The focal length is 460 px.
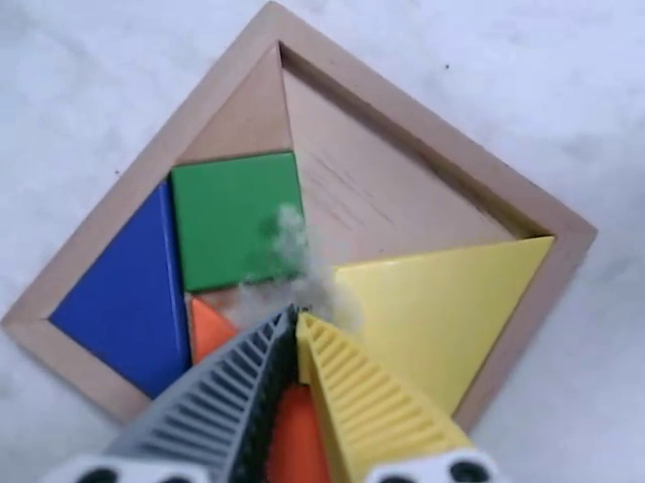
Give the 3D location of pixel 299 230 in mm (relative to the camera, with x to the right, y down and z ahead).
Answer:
(-3, -1, 124)

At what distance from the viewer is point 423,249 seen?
0.128 metres

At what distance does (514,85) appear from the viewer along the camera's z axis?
0.131 m

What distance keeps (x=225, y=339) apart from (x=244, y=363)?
0.051 feet

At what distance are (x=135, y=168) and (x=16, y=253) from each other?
3.9 cm

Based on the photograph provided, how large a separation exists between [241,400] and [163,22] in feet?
0.336

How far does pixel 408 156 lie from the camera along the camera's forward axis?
0.130 m

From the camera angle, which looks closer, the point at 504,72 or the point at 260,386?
the point at 260,386

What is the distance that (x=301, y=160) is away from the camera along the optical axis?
0.129 metres

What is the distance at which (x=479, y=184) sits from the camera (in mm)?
126

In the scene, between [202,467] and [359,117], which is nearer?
[202,467]

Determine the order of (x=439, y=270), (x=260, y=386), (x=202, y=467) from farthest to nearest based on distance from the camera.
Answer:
(x=439, y=270), (x=260, y=386), (x=202, y=467)

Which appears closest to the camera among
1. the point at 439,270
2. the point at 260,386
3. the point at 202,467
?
the point at 202,467

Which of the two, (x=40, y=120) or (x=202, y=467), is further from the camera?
(x=40, y=120)

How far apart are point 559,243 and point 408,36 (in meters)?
0.071

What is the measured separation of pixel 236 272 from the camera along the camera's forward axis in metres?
0.123

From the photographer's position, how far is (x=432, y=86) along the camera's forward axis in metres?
0.130

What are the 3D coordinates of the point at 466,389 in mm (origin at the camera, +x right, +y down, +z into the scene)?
(41, 41, 121)

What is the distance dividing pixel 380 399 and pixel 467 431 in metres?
0.039

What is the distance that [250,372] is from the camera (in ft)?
0.348

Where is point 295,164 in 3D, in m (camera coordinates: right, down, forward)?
(-0.004, -0.020, 0.126)

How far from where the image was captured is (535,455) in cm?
12.4

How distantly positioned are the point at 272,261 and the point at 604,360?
0.308 ft
